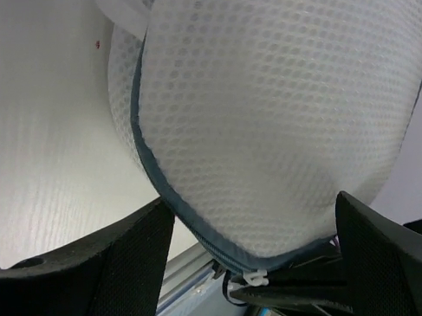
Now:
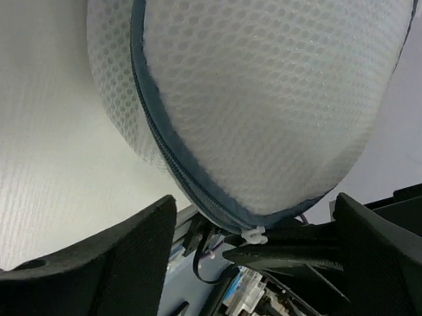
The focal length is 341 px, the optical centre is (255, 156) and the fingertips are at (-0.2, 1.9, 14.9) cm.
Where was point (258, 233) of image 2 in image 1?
[260, 276]
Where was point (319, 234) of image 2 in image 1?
[320, 273]
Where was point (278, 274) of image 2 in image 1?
[287, 310]
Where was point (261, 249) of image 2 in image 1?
[263, 290]
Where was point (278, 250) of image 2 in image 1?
[280, 291]
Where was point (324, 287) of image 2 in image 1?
out of view
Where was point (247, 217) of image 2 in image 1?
[247, 261]
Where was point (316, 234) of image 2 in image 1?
[317, 273]
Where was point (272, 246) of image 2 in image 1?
[274, 287]
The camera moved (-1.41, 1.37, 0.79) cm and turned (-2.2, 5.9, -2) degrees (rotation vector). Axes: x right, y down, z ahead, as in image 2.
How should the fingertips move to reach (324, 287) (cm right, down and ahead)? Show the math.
In image 1: out of view, so can't triangulate
Estimated depth ≈ 18.0 cm
Right of the camera = (x - centre x) · depth / focal length = (324 - 255) · 18.0 / 341 = 3.6 cm
Down from the camera = (y - centre y) · depth / focal length = (287 - 156) · 18.0 / 341 = 6.9 cm
Offset = (right, down, depth) - fingertips = (3.6, 6.9, 18.0) - (-0.2, 1.9, 14.9) = (3.8, 5.0, 3.1) cm
If I closed now, would that point be between the fingertips? no
